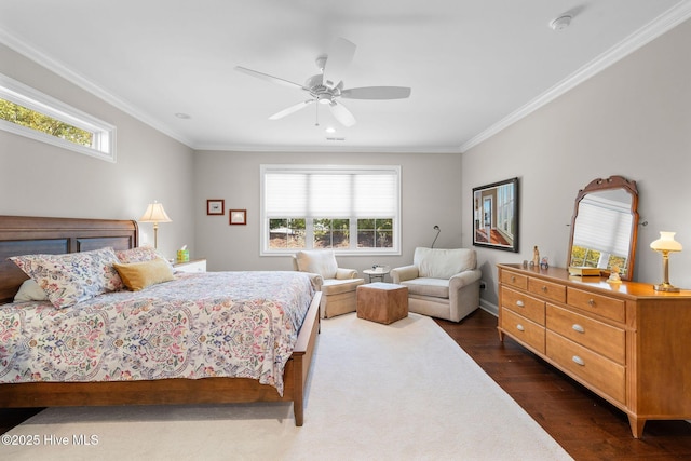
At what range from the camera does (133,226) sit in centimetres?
390

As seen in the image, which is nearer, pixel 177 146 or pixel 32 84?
pixel 32 84

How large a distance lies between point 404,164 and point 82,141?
176 inches

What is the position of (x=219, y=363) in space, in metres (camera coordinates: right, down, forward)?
(-0.82, 0.87, 2.13)

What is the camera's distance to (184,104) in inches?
150

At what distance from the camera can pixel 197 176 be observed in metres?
5.59

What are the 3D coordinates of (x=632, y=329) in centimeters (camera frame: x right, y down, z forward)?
(173, 60, 197)

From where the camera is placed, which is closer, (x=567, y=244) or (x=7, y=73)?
(x=7, y=73)

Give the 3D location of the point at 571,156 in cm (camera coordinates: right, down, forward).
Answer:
(222, -73, 321)

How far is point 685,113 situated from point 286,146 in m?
4.78

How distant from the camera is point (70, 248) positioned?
9.78 feet

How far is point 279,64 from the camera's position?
2.87 metres

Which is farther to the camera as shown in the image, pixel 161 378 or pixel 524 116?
pixel 524 116

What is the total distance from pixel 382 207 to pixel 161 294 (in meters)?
4.08

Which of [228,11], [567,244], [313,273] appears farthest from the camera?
[313,273]

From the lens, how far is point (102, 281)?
257 centimetres

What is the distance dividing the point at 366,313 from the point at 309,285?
4.08 ft

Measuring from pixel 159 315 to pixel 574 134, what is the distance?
388 centimetres

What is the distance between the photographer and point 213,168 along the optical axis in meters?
5.61

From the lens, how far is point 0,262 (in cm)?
236

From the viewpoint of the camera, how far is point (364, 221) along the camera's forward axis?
5.89 m

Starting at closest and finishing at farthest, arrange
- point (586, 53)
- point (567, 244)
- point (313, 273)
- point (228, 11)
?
1. point (228, 11)
2. point (586, 53)
3. point (567, 244)
4. point (313, 273)

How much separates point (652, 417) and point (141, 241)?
16.4 ft
